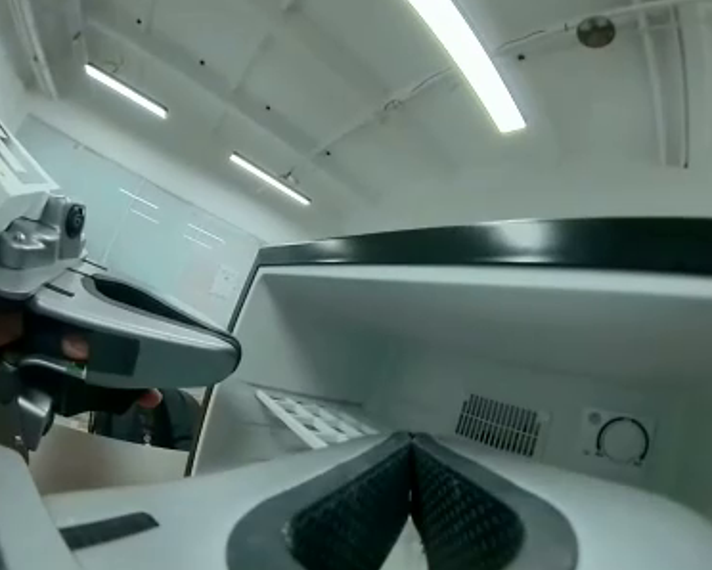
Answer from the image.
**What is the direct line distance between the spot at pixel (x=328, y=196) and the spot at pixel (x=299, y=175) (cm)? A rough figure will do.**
Around 60 cm.

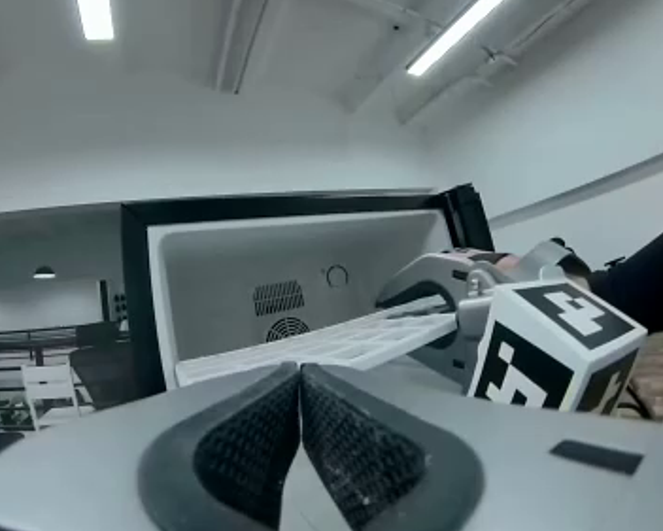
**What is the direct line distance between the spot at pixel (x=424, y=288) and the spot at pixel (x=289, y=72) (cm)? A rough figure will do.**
Around 326 cm.

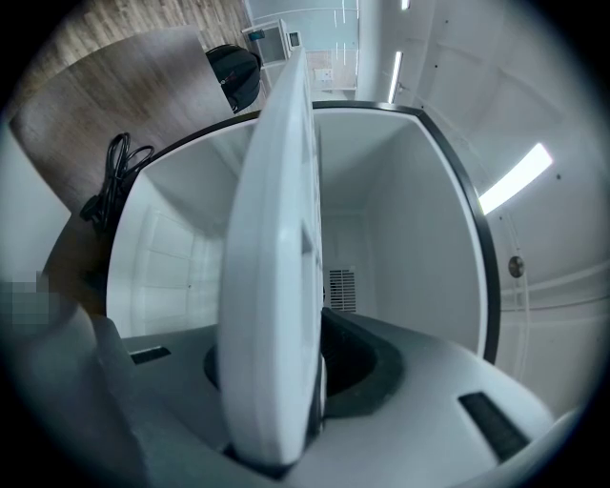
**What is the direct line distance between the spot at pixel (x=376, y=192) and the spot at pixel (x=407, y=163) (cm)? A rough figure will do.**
Around 8 cm.

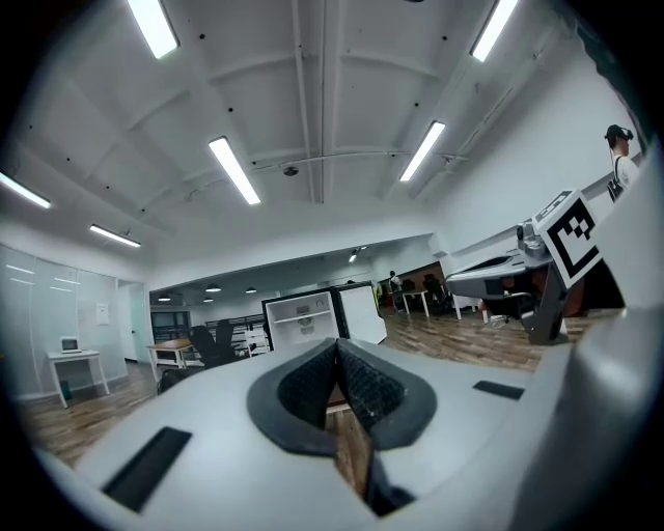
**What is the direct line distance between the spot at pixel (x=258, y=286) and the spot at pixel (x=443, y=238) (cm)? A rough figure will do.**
Around 501 cm.

